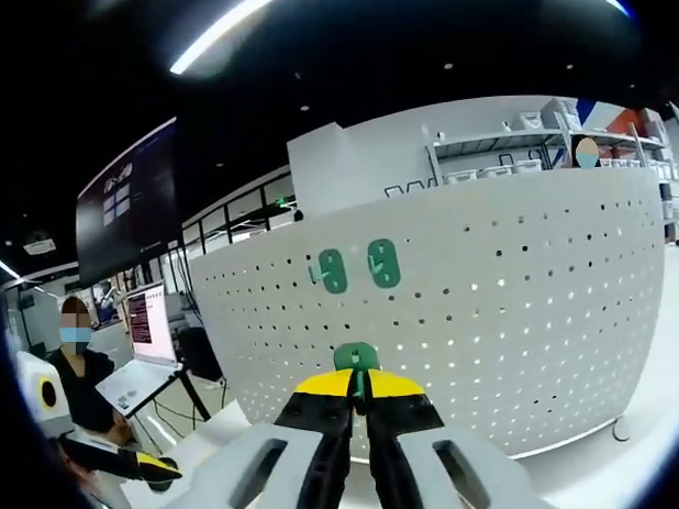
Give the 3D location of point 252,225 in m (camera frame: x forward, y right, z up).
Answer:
(4.051, -1.610, 0.529)

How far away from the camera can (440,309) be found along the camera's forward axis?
0.625 feet

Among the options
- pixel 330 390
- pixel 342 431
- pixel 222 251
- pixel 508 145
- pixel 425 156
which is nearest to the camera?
pixel 342 431

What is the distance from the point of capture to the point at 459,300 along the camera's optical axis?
0.182 m

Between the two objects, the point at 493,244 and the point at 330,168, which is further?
the point at 330,168

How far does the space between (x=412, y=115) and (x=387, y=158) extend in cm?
64.9

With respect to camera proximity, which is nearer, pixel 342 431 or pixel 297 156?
pixel 342 431

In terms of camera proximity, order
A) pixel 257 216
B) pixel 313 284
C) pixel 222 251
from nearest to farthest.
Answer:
pixel 313 284
pixel 222 251
pixel 257 216

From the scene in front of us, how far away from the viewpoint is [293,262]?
0.248m

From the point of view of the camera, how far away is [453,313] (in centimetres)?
18.5

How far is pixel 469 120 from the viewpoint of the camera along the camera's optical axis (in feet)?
6.807

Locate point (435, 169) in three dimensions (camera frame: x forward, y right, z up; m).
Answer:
(1.794, 0.818, 0.741)

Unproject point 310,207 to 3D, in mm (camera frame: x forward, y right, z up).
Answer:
(2801, -360, 579)

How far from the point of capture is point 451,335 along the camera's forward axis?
0.188 m

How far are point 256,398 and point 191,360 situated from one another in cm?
253.6

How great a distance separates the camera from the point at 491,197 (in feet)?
0.520

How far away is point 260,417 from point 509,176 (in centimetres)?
51.6

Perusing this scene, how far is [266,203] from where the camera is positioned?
385.8cm

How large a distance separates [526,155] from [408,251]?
9.668 ft

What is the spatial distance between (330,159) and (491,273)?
2.778 metres

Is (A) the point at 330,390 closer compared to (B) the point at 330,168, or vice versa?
(A) the point at 330,390

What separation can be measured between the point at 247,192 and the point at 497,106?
13.729 feet

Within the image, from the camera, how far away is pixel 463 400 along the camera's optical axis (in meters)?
0.188
